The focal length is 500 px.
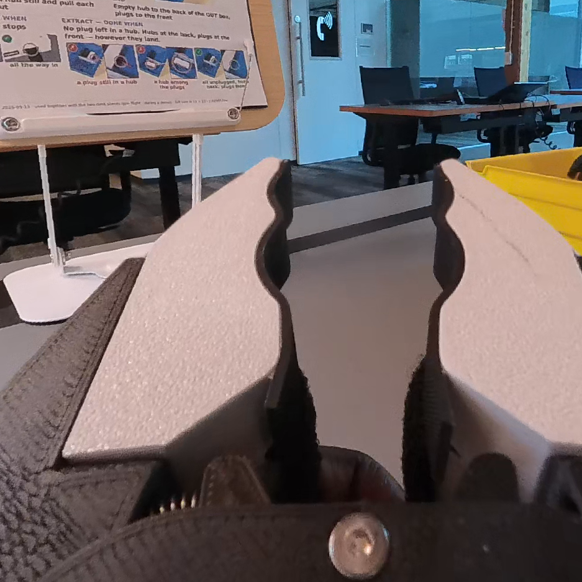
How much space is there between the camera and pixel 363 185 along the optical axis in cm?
424.1

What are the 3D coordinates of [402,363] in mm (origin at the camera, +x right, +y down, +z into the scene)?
(80, 46, 349)

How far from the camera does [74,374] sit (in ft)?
0.262

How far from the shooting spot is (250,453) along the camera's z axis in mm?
78

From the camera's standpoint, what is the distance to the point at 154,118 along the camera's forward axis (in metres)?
0.470

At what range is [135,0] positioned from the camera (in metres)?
0.462

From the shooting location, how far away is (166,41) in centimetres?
47.8

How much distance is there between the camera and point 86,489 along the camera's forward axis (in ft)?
0.221

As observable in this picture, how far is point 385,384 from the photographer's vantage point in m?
0.329

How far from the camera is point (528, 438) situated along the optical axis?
64 millimetres
